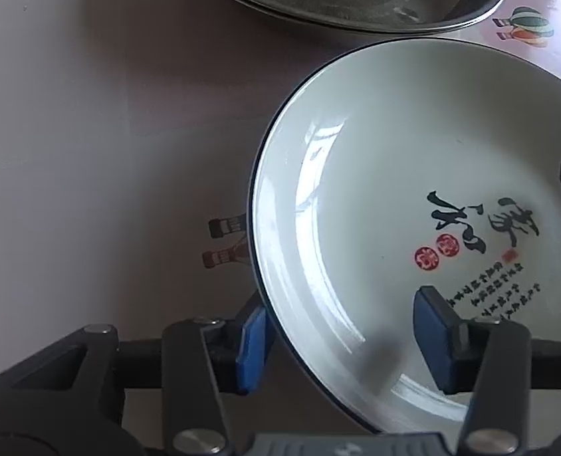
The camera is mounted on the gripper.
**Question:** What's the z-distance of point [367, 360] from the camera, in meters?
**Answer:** It's roughly 0.151 meters from the lens.

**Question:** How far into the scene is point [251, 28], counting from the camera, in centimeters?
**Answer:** Around 24.5 centimeters.

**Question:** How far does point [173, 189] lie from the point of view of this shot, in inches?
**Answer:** Roughly 7.8 inches from the viewpoint.

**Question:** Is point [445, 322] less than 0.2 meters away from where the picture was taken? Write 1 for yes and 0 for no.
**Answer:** 1

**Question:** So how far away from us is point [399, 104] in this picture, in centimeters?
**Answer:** 19.3 centimeters.

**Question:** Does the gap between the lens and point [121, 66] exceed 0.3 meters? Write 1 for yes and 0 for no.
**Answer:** 0

